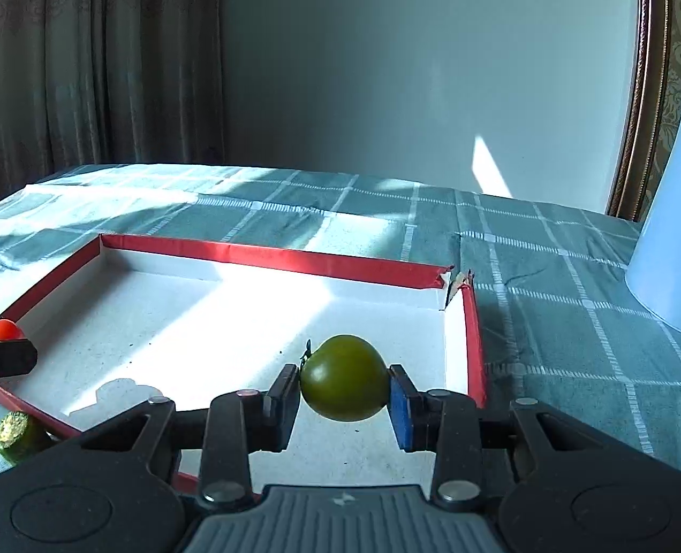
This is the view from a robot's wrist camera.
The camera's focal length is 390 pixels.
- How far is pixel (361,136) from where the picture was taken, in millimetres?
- 1110 mm
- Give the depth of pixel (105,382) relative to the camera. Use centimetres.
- 22 cm
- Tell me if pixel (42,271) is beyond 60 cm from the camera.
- no
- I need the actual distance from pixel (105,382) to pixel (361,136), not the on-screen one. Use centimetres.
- 103 cm
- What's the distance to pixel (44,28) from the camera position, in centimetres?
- 63 cm
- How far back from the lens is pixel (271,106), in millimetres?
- 1197 mm
